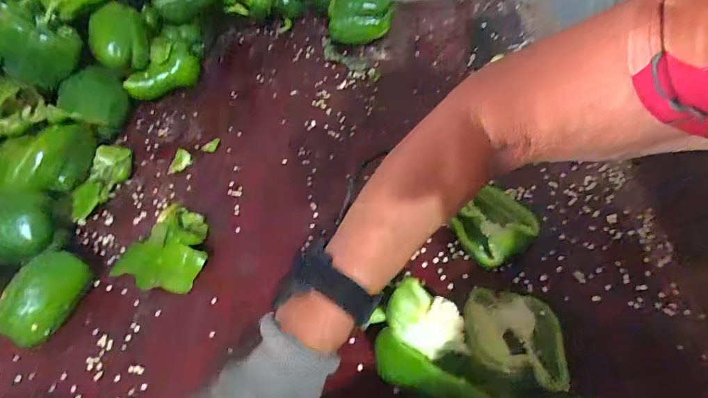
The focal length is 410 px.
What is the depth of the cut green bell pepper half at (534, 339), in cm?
33.1
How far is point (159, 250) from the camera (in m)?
0.391
